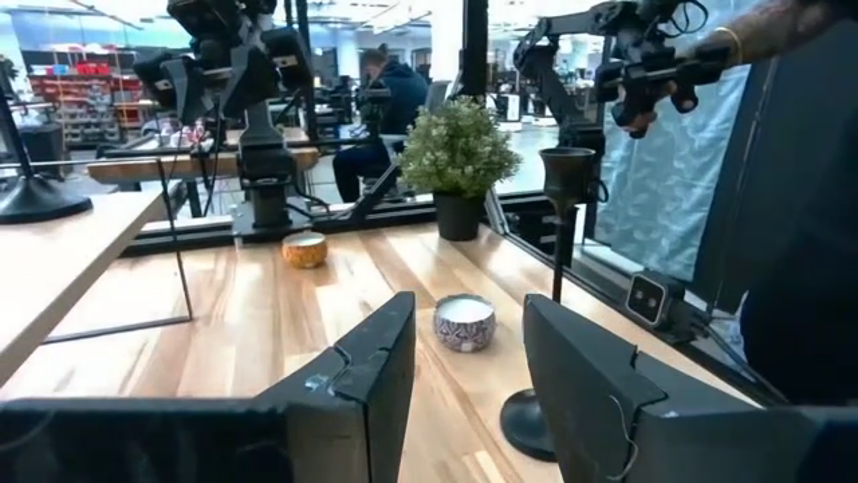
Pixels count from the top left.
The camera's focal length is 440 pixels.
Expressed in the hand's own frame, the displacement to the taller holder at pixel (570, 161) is 7.0 cm to the right, 1.5 cm up and 15.8 cm forward.
